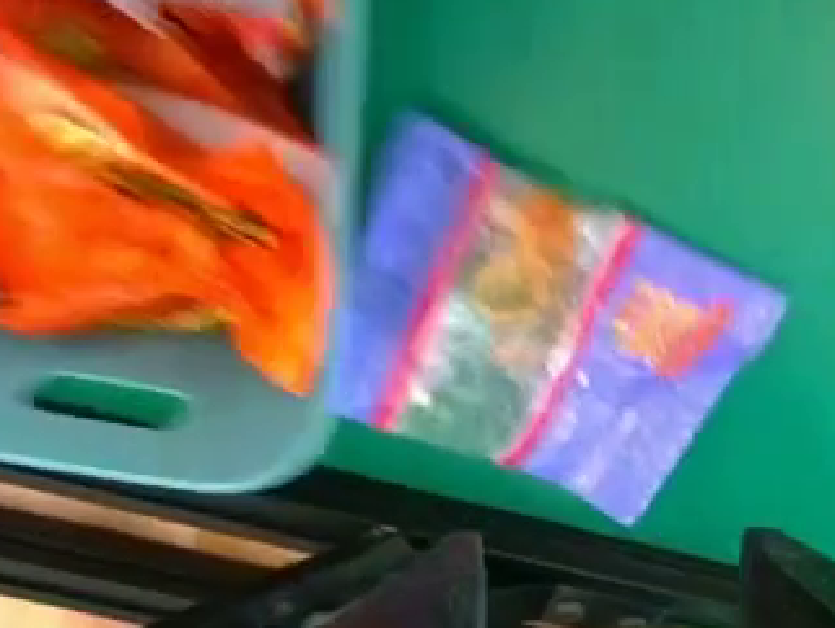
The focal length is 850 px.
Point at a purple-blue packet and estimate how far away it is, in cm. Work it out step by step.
Position in the image: (551, 338)
Edge pixels: (360, 254), (701, 420)
Size in pixels = √((701 - 360)² + (420 - 254)²) = 379 px
Actual size ≈ 9.6 cm
Distance = focal length × actual size / size in pixels = 850 × 9.6 / 379 = 21.5 cm
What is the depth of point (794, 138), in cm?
18.0
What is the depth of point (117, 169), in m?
0.144
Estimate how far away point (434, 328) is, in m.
0.202
